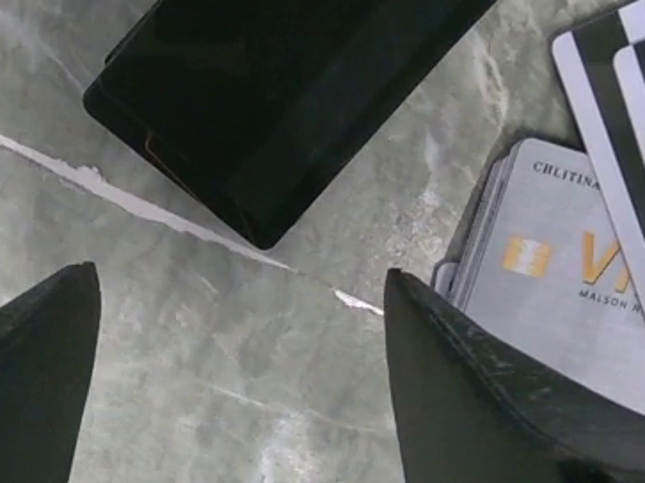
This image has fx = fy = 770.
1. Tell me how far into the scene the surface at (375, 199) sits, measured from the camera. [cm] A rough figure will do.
19 cm
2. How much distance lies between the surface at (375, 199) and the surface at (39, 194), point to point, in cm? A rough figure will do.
8 cm
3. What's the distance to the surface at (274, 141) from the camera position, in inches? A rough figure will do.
7 in
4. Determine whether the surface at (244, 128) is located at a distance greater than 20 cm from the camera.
no
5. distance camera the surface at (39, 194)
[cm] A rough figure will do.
17 cm
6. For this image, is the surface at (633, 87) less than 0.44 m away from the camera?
yes
